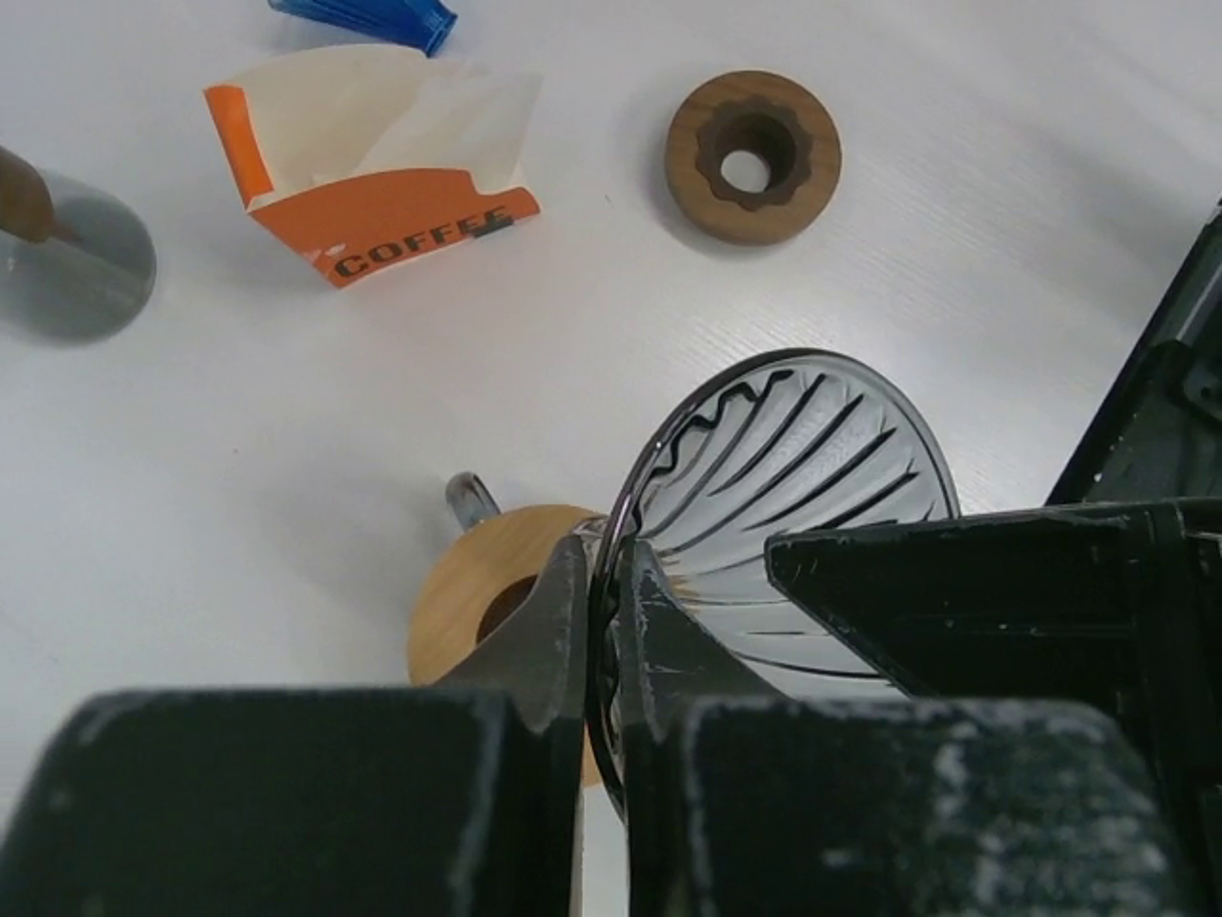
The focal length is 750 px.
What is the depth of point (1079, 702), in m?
0.145
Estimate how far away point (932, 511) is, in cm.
18.7
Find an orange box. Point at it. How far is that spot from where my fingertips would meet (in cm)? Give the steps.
Where the fingertips would meet: at (608, 553), depth ≈ 14.9 cm
Orange box: at (371, 153), depth ≈ 31.9 cm
Ahead = object depth − fingertip depth = 31.9 − 14.9 = 17.0 cm
Right of the fingertips ≈ -10.4 cm
Down from the fingertips ≈ -15.1 cm
Straight-line distance = √(ahead² + right² + down²) = √(17.0² + (-10.4)² + (-15.1)²) = 25.0 cm
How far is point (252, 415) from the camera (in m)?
0.420
